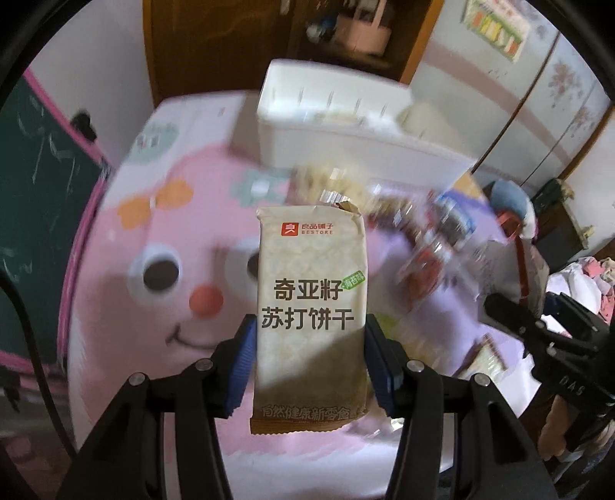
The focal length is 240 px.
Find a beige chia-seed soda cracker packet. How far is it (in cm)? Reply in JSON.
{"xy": [313, 304], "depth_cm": 11.3}
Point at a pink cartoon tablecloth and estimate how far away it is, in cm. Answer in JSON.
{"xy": [162, 215], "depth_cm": 23.4}
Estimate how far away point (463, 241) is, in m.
0.283
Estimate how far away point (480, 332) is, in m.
0.230
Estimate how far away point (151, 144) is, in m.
0.289
